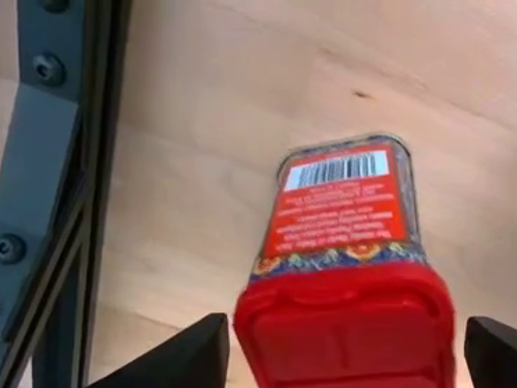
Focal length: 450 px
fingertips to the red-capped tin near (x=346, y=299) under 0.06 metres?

yes

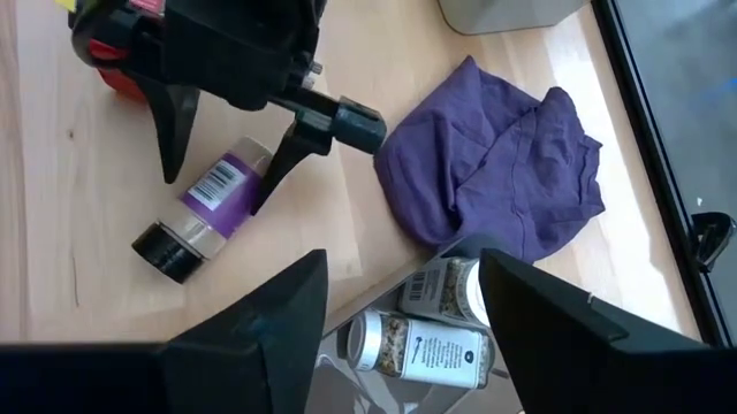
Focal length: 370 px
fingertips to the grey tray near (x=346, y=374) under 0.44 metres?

yes

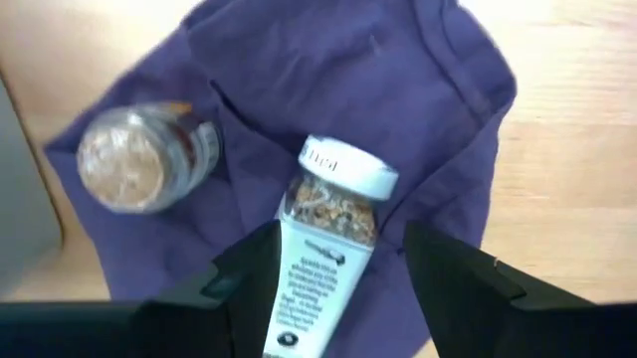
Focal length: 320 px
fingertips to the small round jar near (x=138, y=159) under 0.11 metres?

yes

